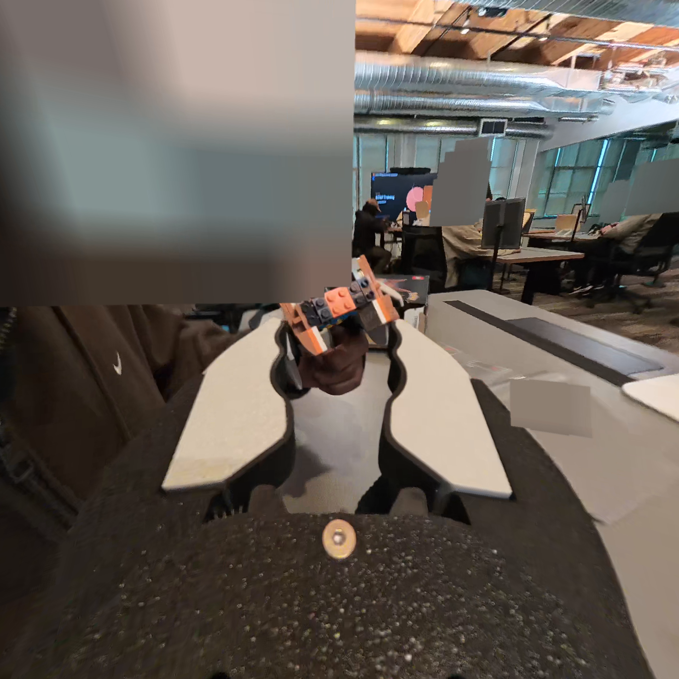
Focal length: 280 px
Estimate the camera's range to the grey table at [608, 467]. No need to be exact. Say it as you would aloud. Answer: twenty-eight centimetres
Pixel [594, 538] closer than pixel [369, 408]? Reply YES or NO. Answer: YES
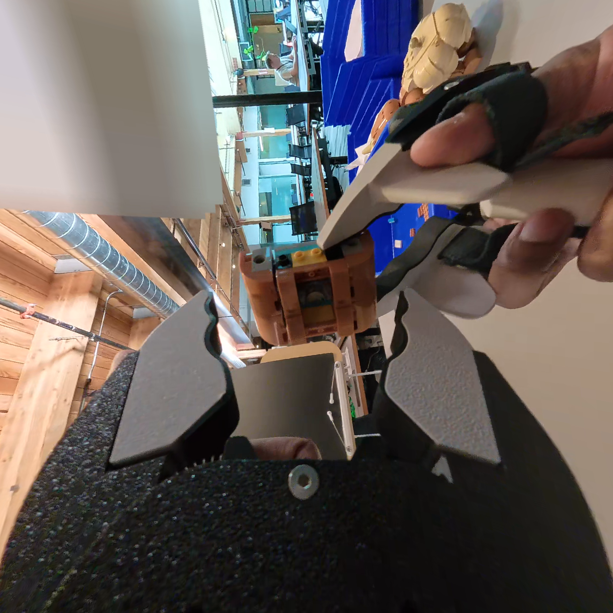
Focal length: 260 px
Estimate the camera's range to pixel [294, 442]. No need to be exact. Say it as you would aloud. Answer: twelve centimetres
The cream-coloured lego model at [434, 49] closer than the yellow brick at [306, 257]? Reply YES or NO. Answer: NO
